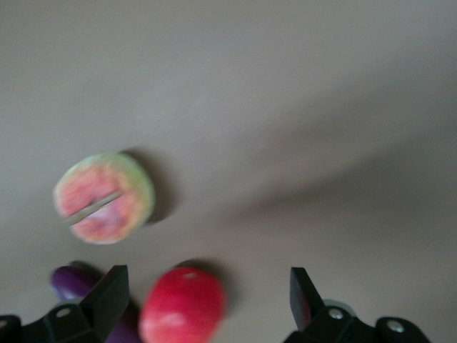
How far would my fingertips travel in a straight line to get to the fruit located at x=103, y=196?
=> Something like 112 millimeters.
